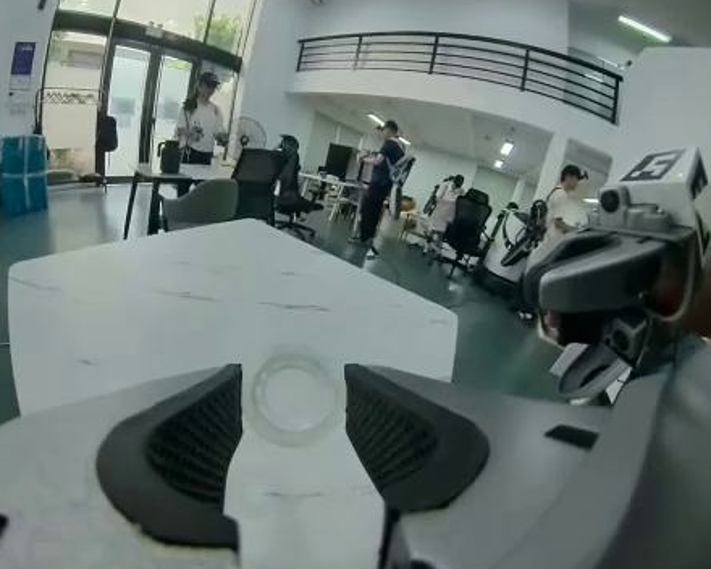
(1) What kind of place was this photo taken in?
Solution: A large indoor office or lab space
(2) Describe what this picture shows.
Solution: A gripper's two black-padded fingers are open around a clear ring-shaped object over a white marbled table, with people, chairs and desks in the room behind.
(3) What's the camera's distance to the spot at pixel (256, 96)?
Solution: 378 cm
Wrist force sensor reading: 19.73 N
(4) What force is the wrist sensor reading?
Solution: The wrist force sensor reads 19.73 N.
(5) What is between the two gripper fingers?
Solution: A clear, round, ring-like object is between the two fingers.
